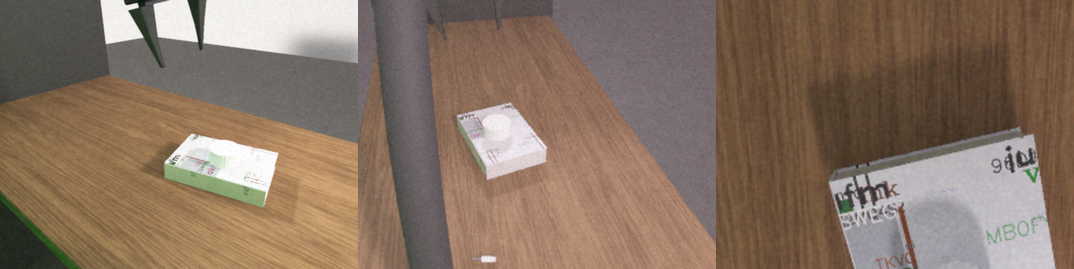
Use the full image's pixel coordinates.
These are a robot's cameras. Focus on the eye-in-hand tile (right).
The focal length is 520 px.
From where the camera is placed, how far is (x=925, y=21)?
0.33m

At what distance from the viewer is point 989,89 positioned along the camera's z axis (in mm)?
333

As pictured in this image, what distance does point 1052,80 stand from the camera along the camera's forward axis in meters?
0.33

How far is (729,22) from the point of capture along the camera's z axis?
1.067 feet

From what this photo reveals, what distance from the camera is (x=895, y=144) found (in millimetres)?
336

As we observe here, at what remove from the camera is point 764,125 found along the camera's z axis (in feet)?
1.09
